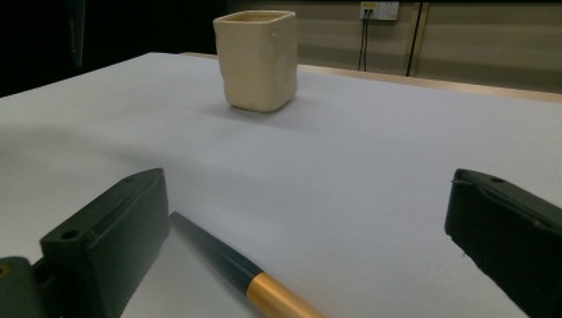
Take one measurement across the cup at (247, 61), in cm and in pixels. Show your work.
Physical size ≈ 9.8 cm
Edges: (219, 61), (297, 61)
Size in the image = 297 − 219 = 78 px
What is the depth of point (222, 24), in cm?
32.1
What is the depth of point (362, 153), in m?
0.281
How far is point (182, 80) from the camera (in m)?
0.496
